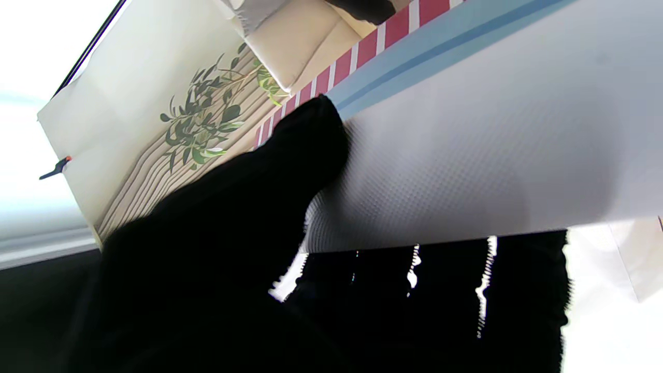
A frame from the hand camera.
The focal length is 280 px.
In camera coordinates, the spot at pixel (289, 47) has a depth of 65.4 cm.
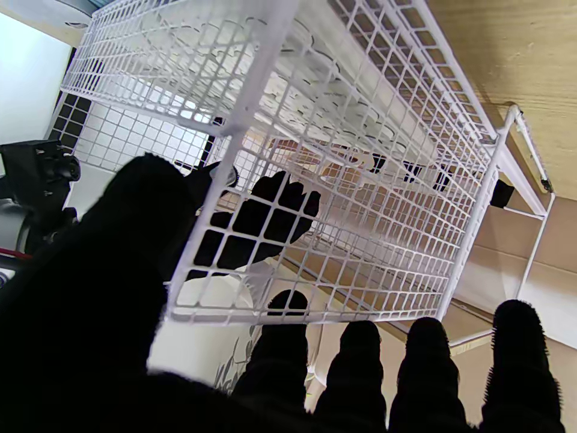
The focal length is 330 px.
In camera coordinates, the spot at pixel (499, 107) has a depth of 21.8 cm.
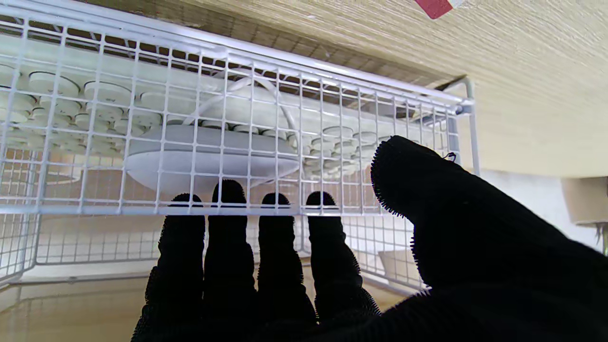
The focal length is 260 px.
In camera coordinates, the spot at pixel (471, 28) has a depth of 14.5 cm.
